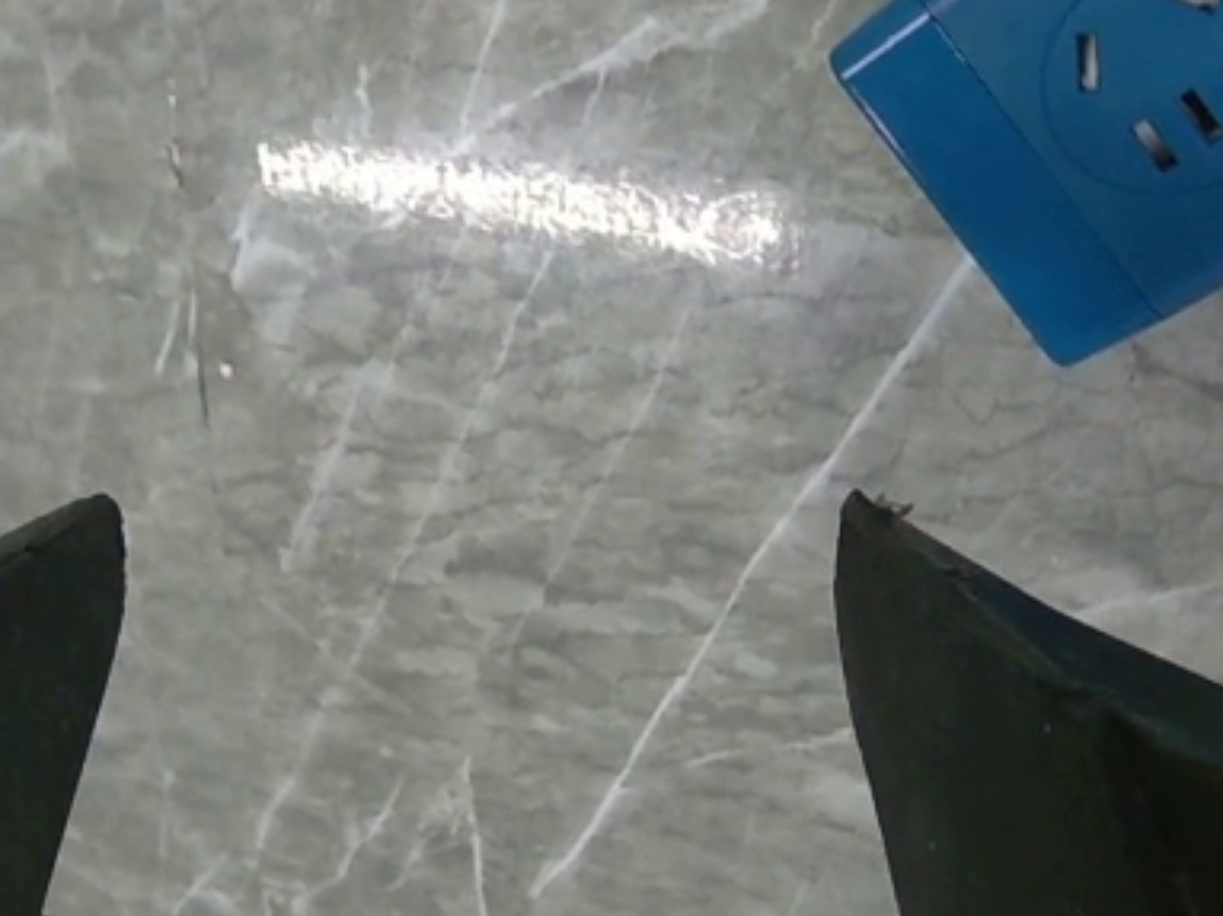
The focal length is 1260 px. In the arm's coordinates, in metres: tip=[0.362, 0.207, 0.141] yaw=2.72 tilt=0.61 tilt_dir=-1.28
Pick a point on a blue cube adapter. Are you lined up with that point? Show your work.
Blue cube adapter: pixel (1163, 75)
Spot straight below the gripper: (755, 226)
Offset right in the image ≈ 0.066 m
Offset up in the image ≈ 0.047 m
Image right, in the arm's axes = (cos(yaw), sin(yaw)) = (cos(2.72), sin(2.72)) = (-0.912, 0.409)
Image up, in the arm's axes = (-sin(yaw), cos(yaw)) = (-0.409, -0.912)
Move = offset right × image right + offset up × image up = 0.066 × (-0.912, 0.409) + 0.047 × (-0.409, -0.912) = (-0.079, -0.016) m
Target = tip + move = (0.362, 0.207) + (-0.079, -0.016) = (0.283, 0.191) m
Distance to move = √((-0.079)² + (-0.016)²) = 0.081 m
Lined up (within 0.02 m)? 0.081 ≥ 0.02, so no
